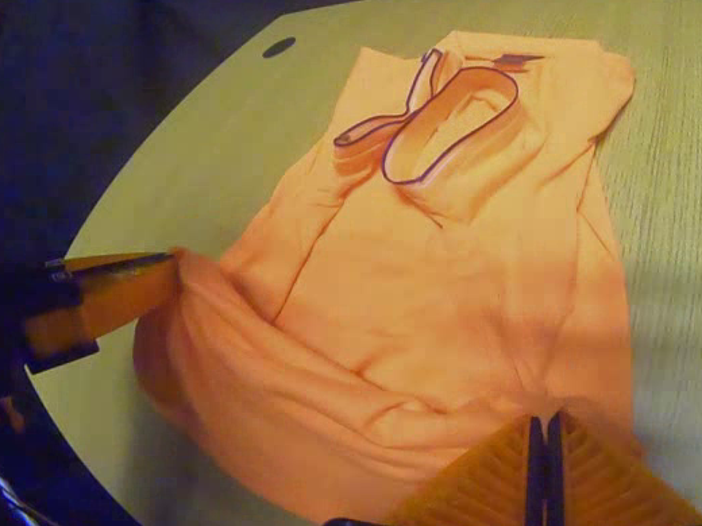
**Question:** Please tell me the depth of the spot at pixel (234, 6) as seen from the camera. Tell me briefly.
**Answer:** Depth: 626 millimeters.

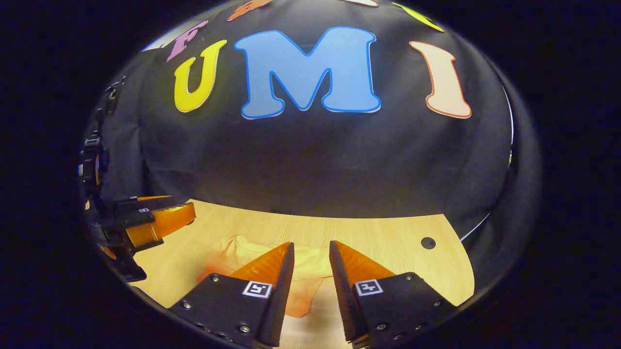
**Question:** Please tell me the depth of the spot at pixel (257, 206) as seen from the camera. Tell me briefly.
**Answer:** Depth: 529 millimeters.

